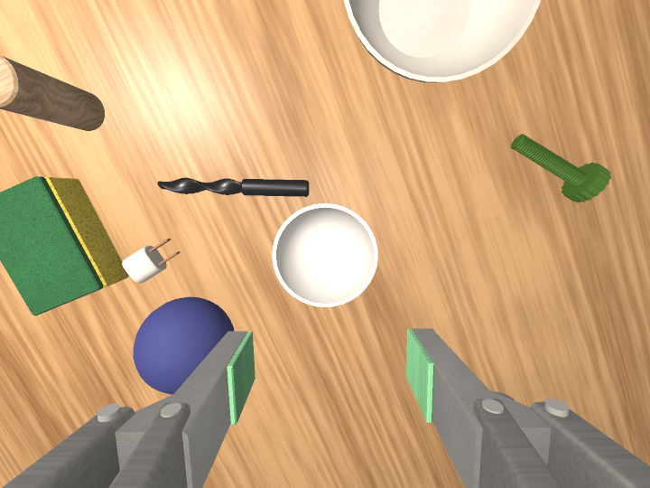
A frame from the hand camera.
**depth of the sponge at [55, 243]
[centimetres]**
Maybe 21.7 centimetres.

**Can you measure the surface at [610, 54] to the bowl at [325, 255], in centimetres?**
I get 26.2 centimetres.

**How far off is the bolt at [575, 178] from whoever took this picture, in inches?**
About 8.8 inches.

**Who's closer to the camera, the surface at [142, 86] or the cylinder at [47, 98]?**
The cylinder at [47, 98] is closest.

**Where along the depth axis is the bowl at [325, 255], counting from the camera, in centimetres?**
The depth is 25.0 centimetres.

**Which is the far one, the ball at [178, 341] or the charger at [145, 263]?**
It would be the charger.

